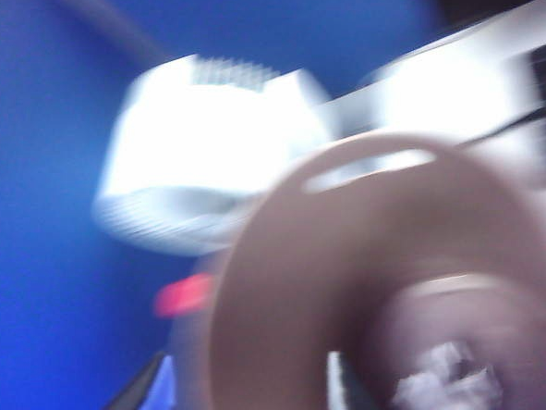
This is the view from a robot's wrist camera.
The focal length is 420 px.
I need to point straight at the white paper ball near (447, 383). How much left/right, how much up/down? 0.141 m right, then 0.237 m down
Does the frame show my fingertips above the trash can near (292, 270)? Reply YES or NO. NO
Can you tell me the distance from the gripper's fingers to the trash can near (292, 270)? Around 0.217 m
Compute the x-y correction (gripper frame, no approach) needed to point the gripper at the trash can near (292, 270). 0.010 m right, then 0.124 m down
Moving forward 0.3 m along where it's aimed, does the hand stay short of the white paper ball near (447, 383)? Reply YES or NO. NO
